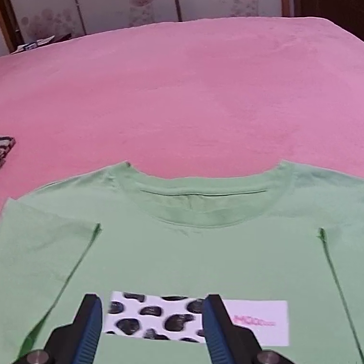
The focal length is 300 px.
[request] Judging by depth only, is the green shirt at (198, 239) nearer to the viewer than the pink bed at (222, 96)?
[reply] yes
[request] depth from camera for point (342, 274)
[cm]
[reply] 19.9 centimetres
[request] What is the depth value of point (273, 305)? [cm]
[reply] 19.1 centimetres
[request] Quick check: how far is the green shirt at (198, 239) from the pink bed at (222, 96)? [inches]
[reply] 11.7 inches
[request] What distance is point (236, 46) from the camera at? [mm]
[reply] 719 millimetres
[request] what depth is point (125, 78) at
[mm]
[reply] 612 millimetres
